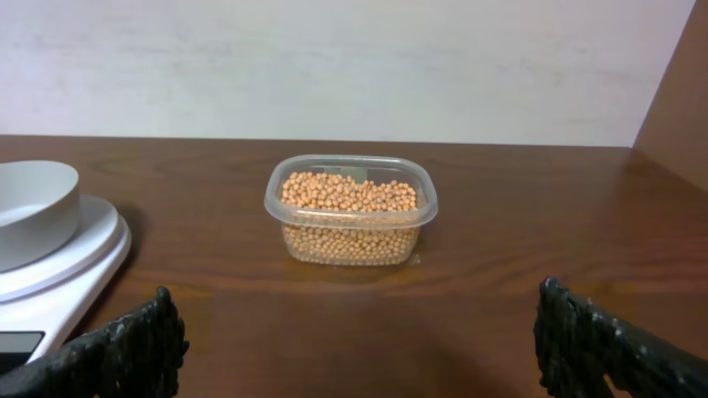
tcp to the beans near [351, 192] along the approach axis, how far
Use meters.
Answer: About 0.28 m
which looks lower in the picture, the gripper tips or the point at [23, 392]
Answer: The point at [23, 392]
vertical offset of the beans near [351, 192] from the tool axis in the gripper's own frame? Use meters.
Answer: Down 0.08 m
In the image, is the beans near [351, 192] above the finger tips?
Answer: Yes
